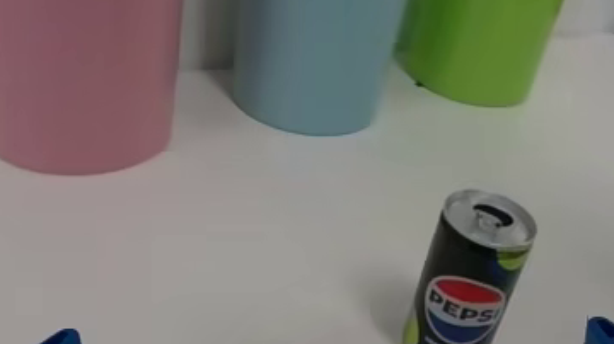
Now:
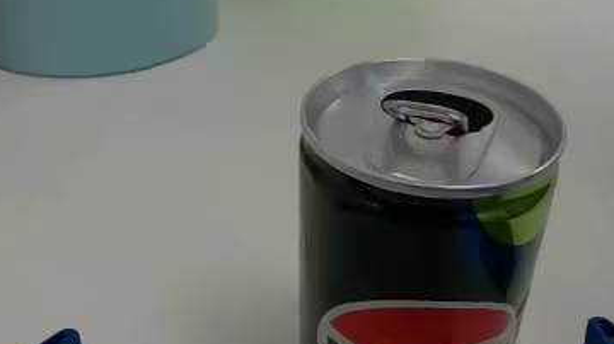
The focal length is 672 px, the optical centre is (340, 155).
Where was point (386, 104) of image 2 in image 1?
[474, 208]
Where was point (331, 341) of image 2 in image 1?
[433, 290]
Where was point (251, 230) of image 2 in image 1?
[387, 245]
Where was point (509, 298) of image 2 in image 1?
[503, 289]
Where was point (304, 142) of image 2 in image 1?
[443, 214]
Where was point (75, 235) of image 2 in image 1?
[298, 225]
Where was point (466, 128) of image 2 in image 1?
[501, 225]
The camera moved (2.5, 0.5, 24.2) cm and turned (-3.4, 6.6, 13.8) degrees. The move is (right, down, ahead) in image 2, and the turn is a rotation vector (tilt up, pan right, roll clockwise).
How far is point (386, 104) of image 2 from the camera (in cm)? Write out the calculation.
Same point in image 1: (474, 208)
Lens distortion: small
Without the rotation = (474, 208) rotated by (3.4, -6.6, -13.8) degrees = (399, 144)
Disparity in y = 144 − 104 = 40 px
Pixels from centre = 144 − 155 = -11 px
Depth = (focal length × move down − pixels from centre × move ahead) ÷ disparity = (672 × 0.5 − (-11) × 24.2) ÷ 40 = (336 − (-266.2)) ÷ 40 = 602.2 ÷ 40 = 15.1 cm
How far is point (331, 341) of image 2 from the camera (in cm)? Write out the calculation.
Same point in image 1: (433, 290)
Lens distortion: small
Without the rotation = (433, 290) rotated by (3.4, -6.6, -13.8) degrees = (379, 232)
Disparity in y = 232 − 341 = -109 px
Pixels from centre = 232 − 155 = 77 px
Depth = (focal length × move down − pixels from centre × move ahead) ÷ disparity = (672 × 0.5 − 77 × 24.2) ÷ (-109) = (336 − 1863.4) ÷ (-109) = -1527.4 ÷ (-109) = 14.0 cm
